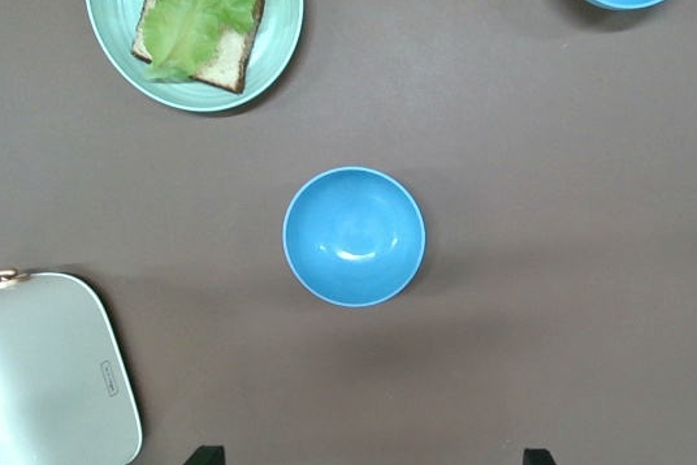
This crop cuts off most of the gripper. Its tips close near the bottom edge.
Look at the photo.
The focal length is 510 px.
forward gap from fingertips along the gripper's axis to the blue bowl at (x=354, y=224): 35.5 cm
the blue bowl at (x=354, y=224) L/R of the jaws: left
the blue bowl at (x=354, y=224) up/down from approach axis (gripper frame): up by 7.6 cm
